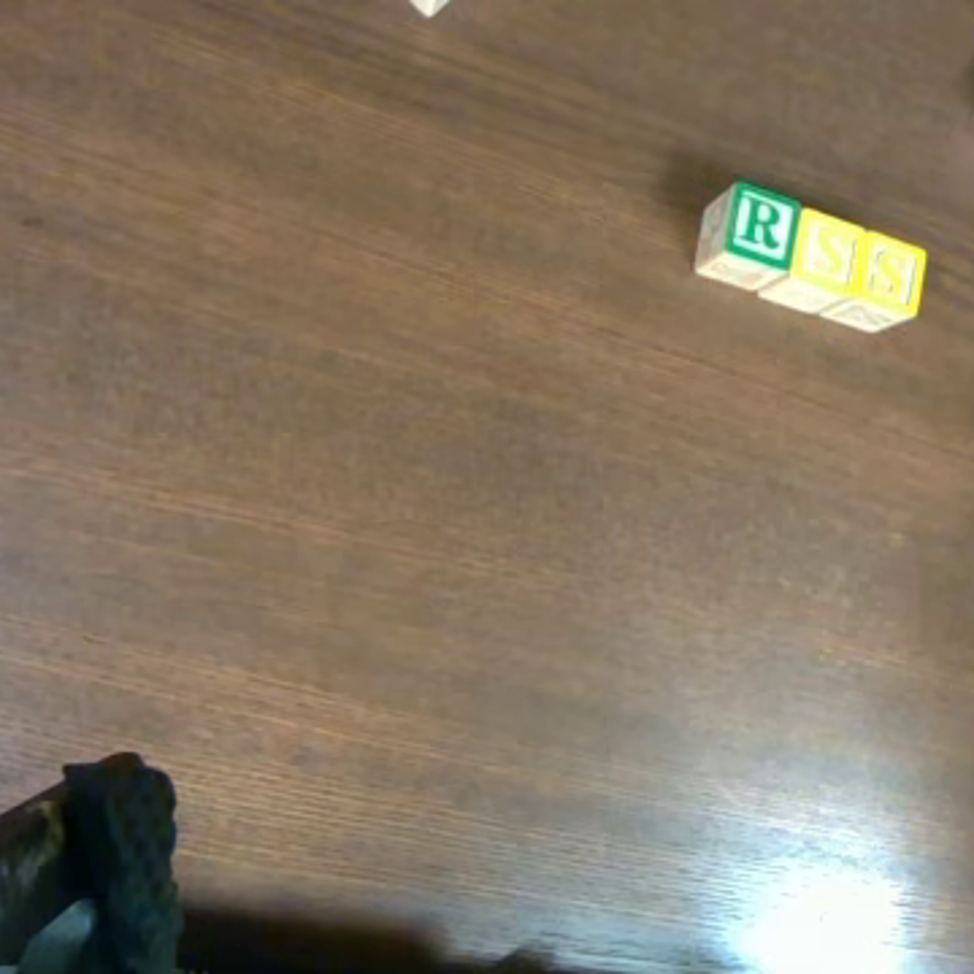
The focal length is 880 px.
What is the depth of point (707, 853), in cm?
36.2
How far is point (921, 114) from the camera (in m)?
0.41
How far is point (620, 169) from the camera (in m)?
0.36
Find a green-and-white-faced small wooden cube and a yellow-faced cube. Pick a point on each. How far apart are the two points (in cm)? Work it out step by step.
Green-and-white-faced small wooden cube: at (750, 220), depth ≈ 34.8 cm
Yellow-faced cube: at (829, 239), depth ≈ 35.8 cm
Offset across the image ≈ 3.4 cm
Depth offset = 35.8 - 34.8 = 1.0 cm
Total distance = sqrt(offset across the image^2 + depth offset^2) = sqrt(3.4^2 + 1.0^2) = 3.5 cm
